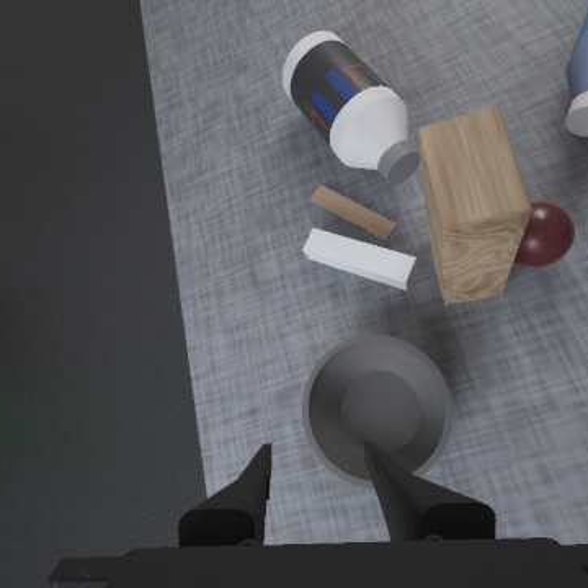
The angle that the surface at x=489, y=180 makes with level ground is 0 degrees.
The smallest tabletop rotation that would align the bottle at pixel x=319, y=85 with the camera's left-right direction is 61 degrees.
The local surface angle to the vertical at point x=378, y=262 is 89 degrees.
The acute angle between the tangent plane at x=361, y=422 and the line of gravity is 90 degrees.
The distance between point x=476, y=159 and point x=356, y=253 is 13.0 cm.
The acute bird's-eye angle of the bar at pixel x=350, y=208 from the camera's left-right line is 39 degrees.
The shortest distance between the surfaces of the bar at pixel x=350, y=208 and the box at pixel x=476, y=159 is 2.5 cm.
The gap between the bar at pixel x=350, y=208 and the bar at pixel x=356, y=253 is 1.3 cm.
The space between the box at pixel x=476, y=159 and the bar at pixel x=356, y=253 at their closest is 1.3 cm.
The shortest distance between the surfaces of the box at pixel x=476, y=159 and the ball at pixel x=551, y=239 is 0.5 cm.
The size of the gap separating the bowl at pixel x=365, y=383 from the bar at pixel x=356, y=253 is 4.6 cm.
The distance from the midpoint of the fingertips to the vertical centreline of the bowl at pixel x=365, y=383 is 2.3 cm.
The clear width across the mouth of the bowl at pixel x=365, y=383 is 8.5 cm.
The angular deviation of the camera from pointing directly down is 27 degrees.
